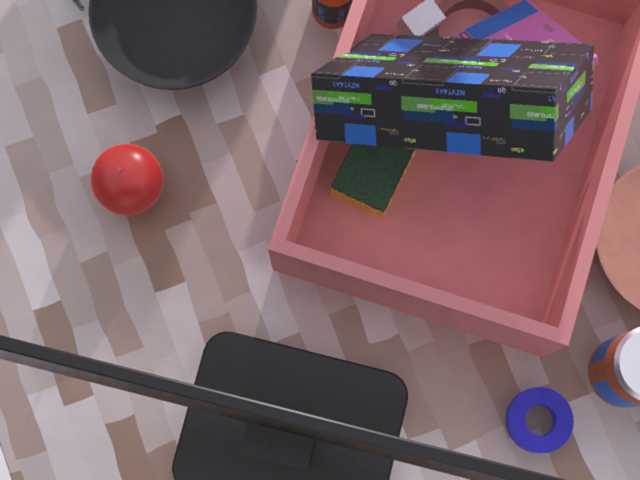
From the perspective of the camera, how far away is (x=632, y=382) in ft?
3.328

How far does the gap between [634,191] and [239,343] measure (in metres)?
0.452

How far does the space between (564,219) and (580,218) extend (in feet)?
0.232

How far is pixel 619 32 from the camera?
119.8 centimetres

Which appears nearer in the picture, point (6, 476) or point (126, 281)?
point (126, 281)

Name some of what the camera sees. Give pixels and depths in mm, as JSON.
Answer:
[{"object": "block", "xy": [421, 19], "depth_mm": 1139}]

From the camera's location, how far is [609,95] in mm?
1148

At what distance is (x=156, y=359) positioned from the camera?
112.7 centimetres

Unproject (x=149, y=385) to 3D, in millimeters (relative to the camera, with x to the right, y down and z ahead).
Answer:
(-98, 84, 615)

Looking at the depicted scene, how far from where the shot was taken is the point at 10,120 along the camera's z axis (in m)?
1.178

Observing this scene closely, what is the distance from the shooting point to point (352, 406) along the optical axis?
43.61 inches

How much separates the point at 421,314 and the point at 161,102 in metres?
0.370

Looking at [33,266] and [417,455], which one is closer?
[417,455]

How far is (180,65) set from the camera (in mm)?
1186

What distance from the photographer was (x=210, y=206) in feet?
3.805

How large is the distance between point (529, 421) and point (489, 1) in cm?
45.8

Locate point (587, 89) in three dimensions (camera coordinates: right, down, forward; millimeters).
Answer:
(258, -145, 1032)

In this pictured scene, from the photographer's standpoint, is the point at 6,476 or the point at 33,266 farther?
the point at 6,476
